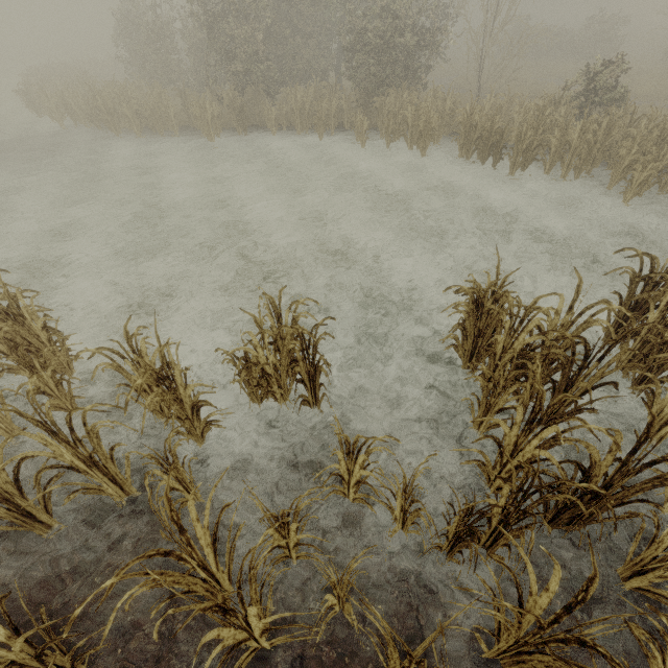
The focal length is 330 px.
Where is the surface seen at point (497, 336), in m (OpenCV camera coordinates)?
(2.02, 0.03, 4.12)

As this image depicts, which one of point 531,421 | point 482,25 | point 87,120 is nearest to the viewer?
point 531,421

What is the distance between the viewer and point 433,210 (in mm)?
9734

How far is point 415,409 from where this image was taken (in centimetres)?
488

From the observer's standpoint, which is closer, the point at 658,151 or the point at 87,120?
the point at 658,151

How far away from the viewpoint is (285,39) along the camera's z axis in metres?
17.2

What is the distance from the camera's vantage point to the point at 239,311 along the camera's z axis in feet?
22.0

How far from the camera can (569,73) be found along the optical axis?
25297 millimetres

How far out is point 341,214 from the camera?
32.2 ft

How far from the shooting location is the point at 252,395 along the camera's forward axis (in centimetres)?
443

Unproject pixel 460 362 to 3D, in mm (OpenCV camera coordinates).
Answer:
(2069, 468, 5449)

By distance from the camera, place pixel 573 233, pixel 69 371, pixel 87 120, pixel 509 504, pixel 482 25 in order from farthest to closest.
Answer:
pixel 87 120, pixel 482 25, pixel 573 233, pixel 69 371, pixel 509 504

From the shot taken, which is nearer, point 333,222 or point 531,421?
point 531,421

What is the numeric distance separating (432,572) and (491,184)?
37.1 ft

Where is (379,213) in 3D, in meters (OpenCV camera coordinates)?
(1.33, -3.52, 9.75)

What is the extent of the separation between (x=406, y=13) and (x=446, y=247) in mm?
14146

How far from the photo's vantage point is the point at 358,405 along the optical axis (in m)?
4.95

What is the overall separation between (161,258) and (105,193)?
5.74 metres

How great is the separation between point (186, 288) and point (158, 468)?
4190 millimetres

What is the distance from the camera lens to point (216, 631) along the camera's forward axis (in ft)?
6.67

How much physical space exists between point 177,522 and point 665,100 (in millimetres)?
28529

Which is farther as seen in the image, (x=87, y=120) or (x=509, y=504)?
(x=87, y=120)

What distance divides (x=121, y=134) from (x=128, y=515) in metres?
20.5
